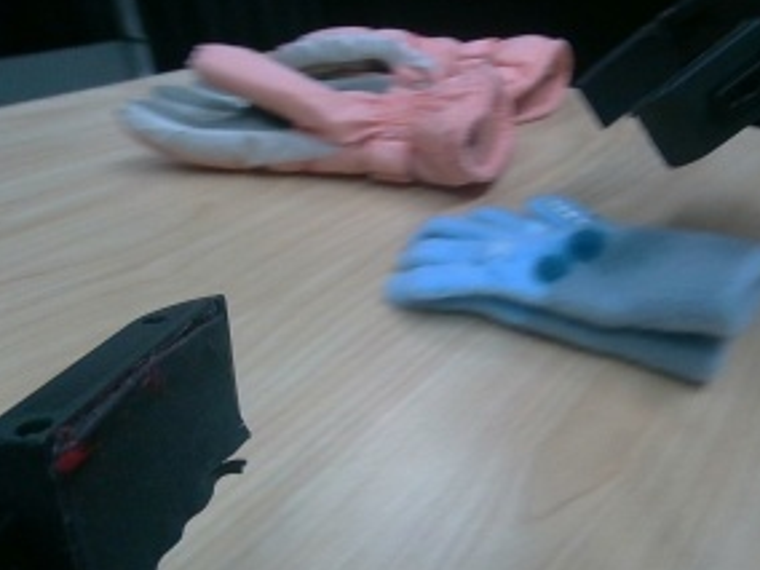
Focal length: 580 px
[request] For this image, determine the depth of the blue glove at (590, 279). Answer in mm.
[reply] 206 millimetres
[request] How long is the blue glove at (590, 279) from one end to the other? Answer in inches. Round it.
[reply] 5 inches
